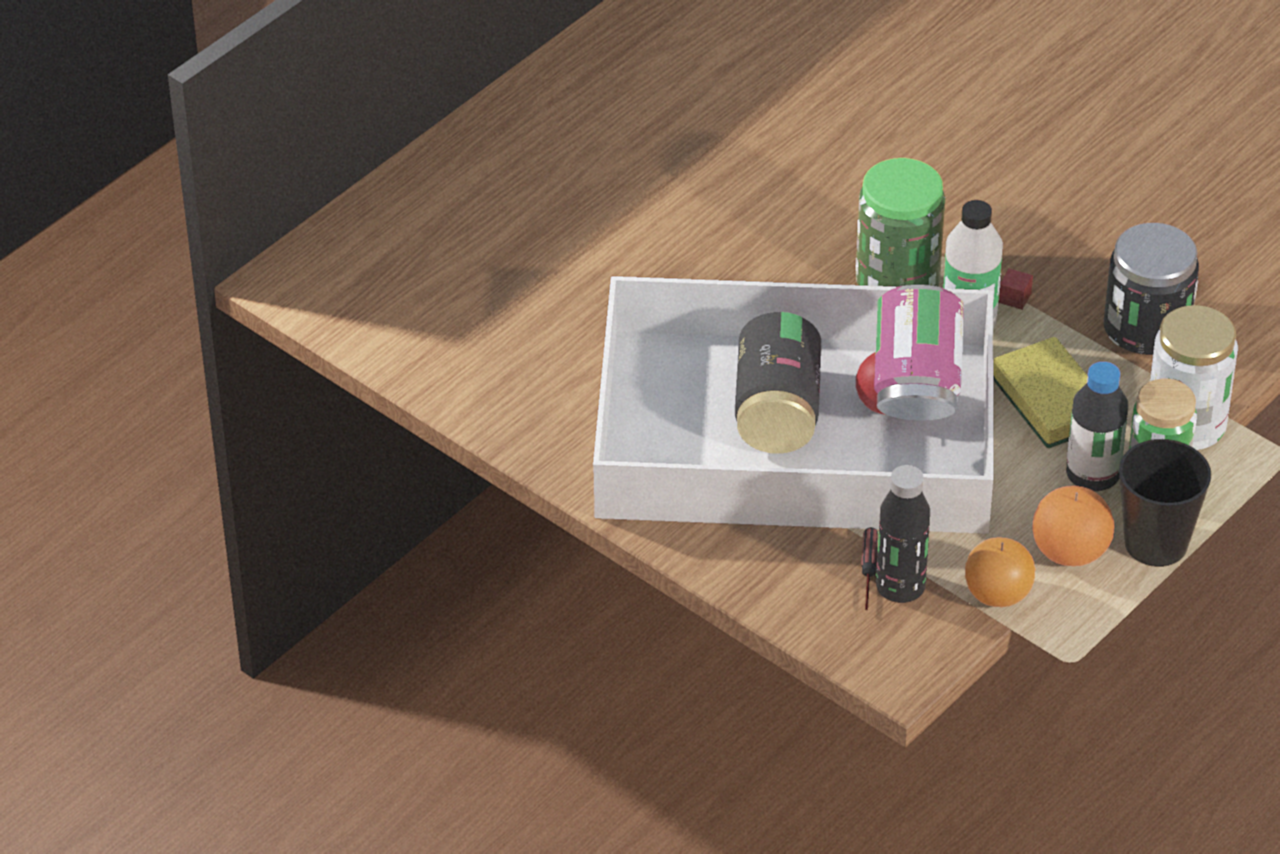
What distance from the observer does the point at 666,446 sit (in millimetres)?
3858

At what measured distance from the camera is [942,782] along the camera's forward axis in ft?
14.242

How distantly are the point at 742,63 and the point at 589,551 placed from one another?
651mm

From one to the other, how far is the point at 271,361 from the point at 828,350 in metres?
0.623

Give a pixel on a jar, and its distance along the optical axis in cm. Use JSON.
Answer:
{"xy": [918, 352], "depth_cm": 376.3}

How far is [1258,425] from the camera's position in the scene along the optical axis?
4.723m

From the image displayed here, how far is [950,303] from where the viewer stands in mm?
3788

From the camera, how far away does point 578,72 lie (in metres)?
4.258

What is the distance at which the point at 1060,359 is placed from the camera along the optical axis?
3.902 metres

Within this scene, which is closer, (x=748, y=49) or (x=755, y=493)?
(x=755, y=493)

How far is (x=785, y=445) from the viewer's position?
12.575ft

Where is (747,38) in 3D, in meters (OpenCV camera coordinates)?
(0.118, -0.425, 4.296)

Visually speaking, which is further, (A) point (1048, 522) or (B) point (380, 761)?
(B) point (380, 761)

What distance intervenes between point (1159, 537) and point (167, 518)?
4.580ft

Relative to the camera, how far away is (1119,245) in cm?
389.9

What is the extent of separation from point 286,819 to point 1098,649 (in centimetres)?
94.3

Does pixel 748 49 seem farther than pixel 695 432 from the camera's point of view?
Yes

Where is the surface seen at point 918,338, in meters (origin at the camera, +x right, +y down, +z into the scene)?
(0.267, -0.085, 3.767)
